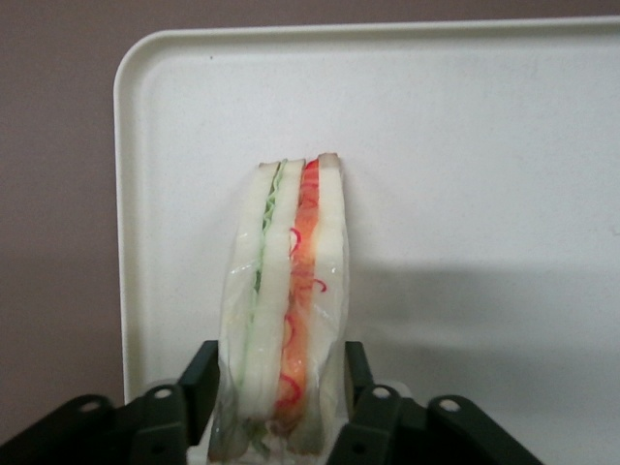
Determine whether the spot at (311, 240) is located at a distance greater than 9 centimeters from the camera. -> Yes
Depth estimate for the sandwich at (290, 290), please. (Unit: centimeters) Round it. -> The estimated depth of the sandwich at (290, 290) from the camera is 15 centimeters.
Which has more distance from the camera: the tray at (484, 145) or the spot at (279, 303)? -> Checking the spot at (279, 303) against the tray at (484, 145), the farther from the camera turns out to be the tray at (484, 145).
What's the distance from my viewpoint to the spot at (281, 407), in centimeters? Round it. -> The spot at (281, 407) lies at roughly 13 centimeters from the camera.
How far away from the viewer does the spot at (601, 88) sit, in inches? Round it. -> The distance from the camera to the spot at (601, 88) is 8 inches.
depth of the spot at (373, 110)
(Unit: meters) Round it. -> The distance between the lens and the spot at (373, 110) is 0.21 meters.
